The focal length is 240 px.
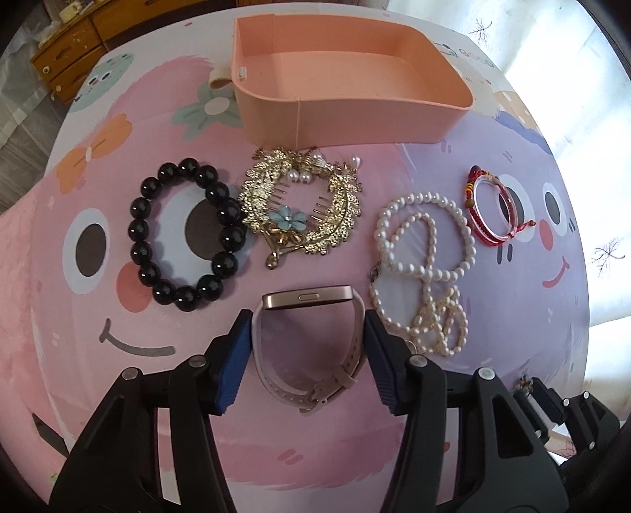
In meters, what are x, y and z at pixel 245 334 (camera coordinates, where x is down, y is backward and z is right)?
(0.038, -0.099, -0.028)

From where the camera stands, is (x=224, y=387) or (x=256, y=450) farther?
(x=256, y=450)

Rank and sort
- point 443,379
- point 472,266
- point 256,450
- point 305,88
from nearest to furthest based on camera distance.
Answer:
point 443,379, point 256,450, point 472,266, point 305,88

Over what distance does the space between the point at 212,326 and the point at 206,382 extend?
0.219ft

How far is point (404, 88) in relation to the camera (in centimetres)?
17.9

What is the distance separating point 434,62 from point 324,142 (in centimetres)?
14.5

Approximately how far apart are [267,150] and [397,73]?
16.0cm

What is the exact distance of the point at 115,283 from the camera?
12.7cm

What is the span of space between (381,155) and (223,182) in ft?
0.36

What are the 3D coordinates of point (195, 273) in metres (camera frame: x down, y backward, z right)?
(0.015, -0.134, -0.069)

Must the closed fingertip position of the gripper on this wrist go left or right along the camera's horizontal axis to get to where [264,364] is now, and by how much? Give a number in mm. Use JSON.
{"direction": "left", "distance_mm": 26}

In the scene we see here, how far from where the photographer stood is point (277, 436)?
116 mm

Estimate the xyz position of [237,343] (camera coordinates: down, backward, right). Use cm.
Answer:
(3.8, -8.8, -2.9)

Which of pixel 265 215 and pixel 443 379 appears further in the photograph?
pixel 265 215

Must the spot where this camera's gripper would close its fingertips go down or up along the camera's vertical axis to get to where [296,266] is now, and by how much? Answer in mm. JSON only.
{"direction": "up", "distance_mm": 24}

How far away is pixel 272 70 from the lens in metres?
0.17

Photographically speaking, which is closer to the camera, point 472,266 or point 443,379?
point 443,379

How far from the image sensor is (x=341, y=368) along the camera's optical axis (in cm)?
11.5

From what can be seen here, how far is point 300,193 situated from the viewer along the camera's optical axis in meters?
0.15

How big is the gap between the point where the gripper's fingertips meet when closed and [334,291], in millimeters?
29

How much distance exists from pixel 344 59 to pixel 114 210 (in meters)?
0.24

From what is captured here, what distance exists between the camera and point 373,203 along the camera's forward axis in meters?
0.15

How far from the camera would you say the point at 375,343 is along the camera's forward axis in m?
0.09

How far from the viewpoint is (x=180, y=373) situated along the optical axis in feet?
0.21

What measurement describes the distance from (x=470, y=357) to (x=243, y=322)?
0.16m

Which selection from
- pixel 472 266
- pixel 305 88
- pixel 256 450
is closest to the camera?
pixel 256 450

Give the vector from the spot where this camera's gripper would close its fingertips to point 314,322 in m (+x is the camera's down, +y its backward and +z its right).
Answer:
(0.008, -0.003, 0.003)
